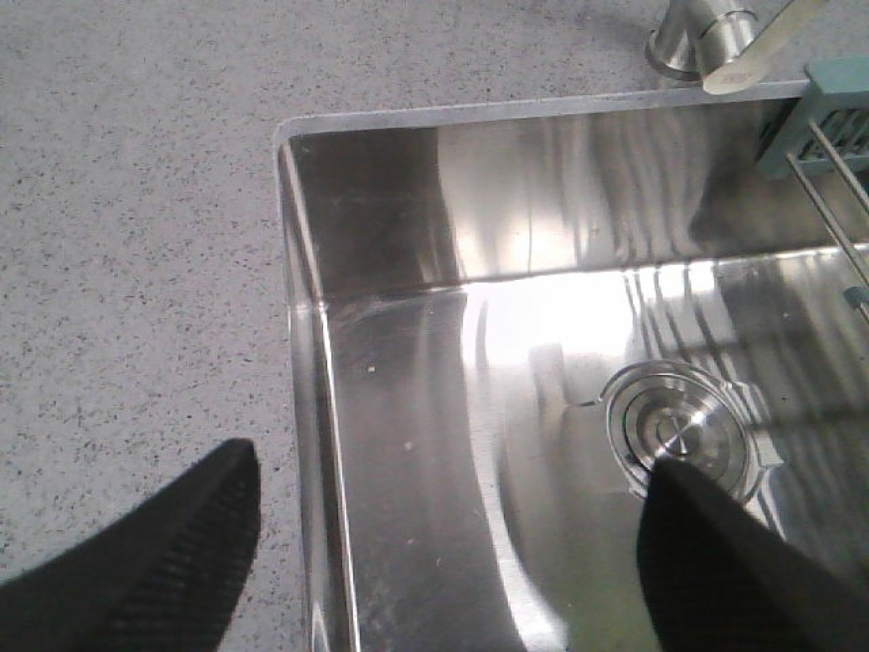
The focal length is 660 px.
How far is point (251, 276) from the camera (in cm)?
35.1
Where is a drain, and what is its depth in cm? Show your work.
Position in the image: (671, 410)
Edge pixels: (606, 423), (750, 433)
Size in pixels = √((750 − 606)² + (433 − 423)²) = 144 px
Physical size ≈ 11.8 cm
Distance = focal length × physical size ÷ size in pixels = 660 × 11.8 ÷ 144 = 54.1 cm
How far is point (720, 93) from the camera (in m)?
0.421
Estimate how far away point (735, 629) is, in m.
0.084
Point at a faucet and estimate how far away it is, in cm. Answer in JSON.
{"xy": [708, 40], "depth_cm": 40.1}
